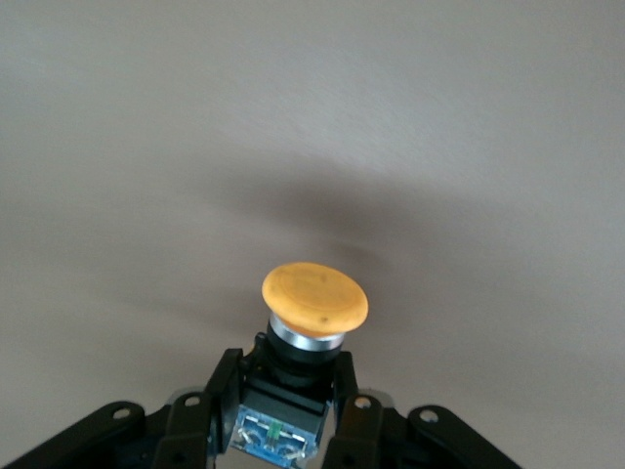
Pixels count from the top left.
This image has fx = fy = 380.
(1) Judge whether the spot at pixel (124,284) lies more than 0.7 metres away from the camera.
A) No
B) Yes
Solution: A) No
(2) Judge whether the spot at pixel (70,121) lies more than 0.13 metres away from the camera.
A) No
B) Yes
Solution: B) Yes
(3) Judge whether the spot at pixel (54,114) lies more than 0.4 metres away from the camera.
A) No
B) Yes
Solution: A) No
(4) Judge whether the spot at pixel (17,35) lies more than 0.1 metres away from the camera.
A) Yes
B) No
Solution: A) Yes
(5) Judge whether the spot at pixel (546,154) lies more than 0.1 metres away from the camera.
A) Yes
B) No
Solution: A) Yes
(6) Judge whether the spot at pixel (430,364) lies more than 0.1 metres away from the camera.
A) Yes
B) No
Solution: A) Yes
